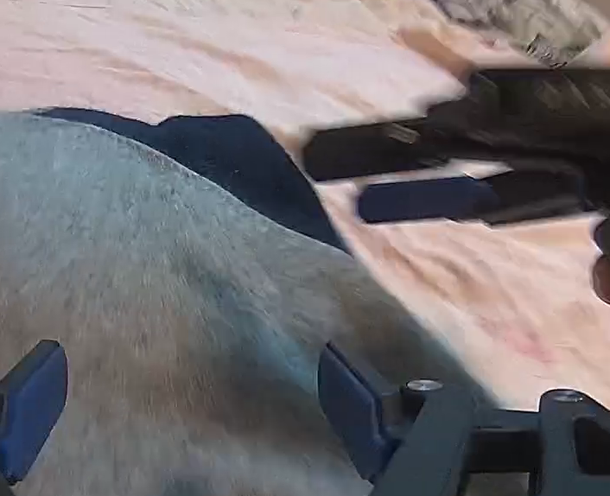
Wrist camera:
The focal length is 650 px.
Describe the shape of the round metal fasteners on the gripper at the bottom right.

Small round discs

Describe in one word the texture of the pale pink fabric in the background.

Wrinkled

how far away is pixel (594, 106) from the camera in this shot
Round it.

14 cm

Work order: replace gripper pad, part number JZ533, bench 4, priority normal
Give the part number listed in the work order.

The part number is JZ533.

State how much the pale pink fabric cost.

I can't tell what the pink fabric cost from a photo.

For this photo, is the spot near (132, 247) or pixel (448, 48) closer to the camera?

the spot near (132, 247)

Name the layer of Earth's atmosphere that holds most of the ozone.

The stratosphere

